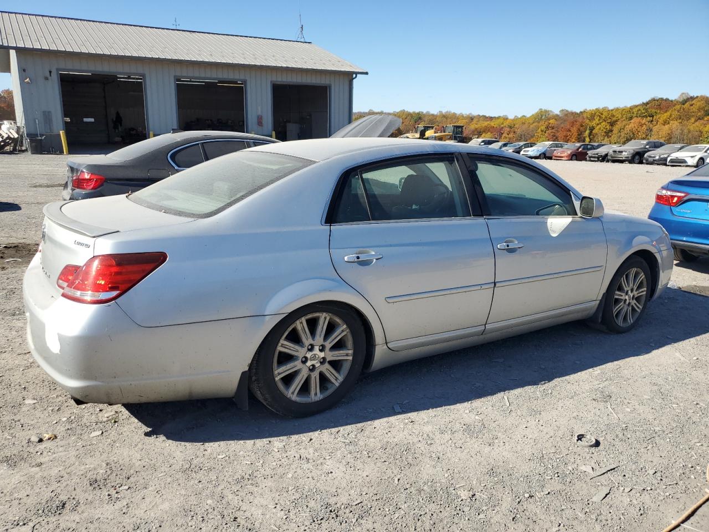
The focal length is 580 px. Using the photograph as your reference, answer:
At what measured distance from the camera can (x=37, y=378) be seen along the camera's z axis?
12.1 ft

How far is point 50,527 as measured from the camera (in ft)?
7.81

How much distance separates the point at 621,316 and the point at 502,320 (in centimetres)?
144

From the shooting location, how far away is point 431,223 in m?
3.71

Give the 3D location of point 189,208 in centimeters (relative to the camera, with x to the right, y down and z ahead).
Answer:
(-96, -34, 335)

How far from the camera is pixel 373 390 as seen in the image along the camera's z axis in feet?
12.3

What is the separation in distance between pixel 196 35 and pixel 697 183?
95.0 ft

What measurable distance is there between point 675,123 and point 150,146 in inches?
2020

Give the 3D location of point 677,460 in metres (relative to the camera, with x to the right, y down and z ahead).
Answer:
(1.69, 1.02, 3.03)

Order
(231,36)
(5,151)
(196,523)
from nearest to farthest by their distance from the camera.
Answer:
(196,523), (5,151), (231,36)

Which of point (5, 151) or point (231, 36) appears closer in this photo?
point (5, 151)

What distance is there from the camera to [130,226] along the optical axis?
118 inches

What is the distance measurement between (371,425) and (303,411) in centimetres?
40

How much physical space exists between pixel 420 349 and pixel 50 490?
2.19 meters

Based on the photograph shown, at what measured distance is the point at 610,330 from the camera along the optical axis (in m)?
4.83

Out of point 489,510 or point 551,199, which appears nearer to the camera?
point 489,510

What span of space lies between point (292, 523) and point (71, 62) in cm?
2642

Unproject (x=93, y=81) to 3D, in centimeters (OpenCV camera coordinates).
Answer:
(-1680, -1191, 3722)

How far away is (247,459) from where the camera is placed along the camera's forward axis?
2.93 meters

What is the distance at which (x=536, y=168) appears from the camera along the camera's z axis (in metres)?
4.42

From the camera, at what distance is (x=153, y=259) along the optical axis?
110 inches

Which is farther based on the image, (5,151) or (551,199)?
(5,151)

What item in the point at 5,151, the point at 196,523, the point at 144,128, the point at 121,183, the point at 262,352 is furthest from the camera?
the point at 144,128
